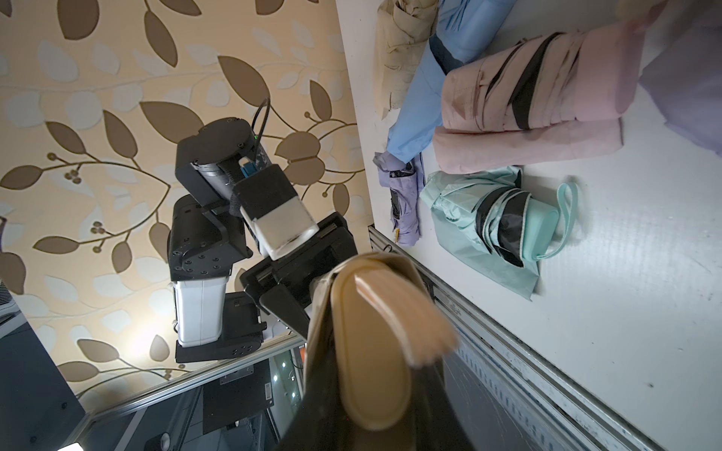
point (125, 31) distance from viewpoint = 60 centimeters
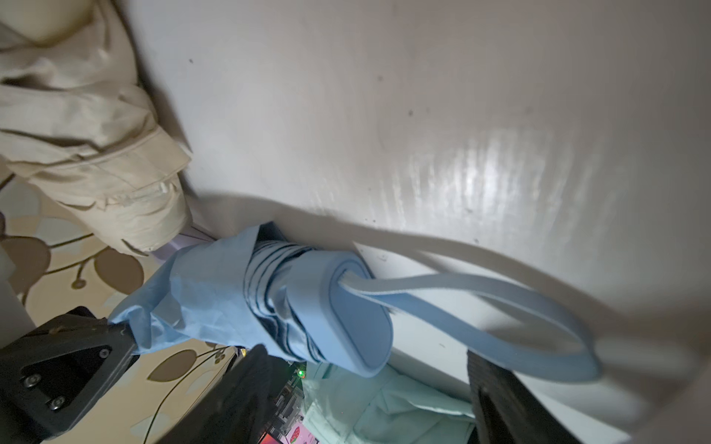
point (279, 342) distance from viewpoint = 11 centimeters
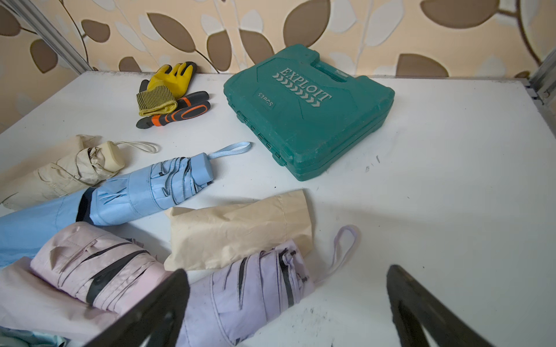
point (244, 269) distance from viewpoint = 20 centimeters
